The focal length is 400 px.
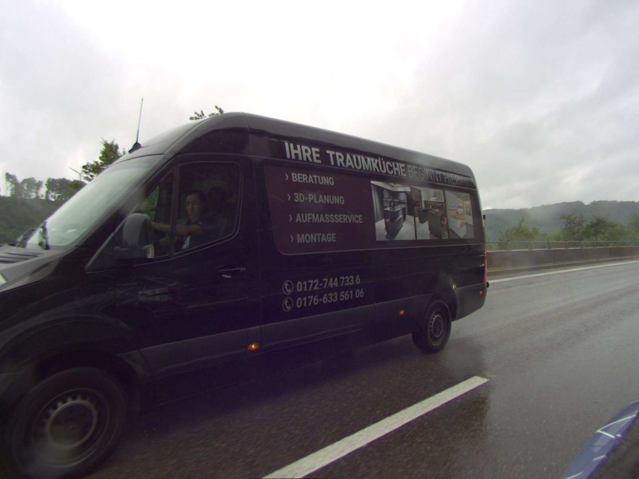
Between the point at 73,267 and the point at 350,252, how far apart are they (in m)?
2.48

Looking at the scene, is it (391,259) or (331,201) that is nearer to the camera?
(331,201)

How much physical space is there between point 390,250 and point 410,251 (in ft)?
0.85

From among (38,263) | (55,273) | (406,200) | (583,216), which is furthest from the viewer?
(583,216)

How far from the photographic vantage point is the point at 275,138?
3.66m

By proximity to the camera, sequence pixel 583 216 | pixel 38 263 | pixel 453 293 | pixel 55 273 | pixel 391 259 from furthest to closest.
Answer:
pixel 583 216, pixel 453 293, pixel 391 259, pixel 38 263, pixel 55 273

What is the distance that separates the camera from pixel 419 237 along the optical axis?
4.97 meters

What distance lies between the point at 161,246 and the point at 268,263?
0.90 metres

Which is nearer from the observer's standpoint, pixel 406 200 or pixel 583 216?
pixel 406 200

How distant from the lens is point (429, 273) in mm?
4900

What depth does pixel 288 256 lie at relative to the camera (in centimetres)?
346

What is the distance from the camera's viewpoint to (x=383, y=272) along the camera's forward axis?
4.35 meters

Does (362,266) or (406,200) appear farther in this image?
(406,200)

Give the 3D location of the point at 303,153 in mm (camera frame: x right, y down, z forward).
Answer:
(-153, -774, 3673)

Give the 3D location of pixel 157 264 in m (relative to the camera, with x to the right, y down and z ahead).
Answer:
(-1.14, 0.17, 2.71)

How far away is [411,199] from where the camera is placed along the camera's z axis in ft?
16.2

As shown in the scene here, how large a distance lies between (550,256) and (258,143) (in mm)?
21889

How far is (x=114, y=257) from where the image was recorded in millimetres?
2559

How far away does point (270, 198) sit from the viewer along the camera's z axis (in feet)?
11.2

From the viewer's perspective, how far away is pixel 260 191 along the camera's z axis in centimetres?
363

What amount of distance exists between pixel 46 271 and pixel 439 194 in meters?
4.54

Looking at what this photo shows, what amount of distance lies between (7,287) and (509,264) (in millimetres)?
18974

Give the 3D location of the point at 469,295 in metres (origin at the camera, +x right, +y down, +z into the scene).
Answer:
(2.12, 0.76, 5.79)
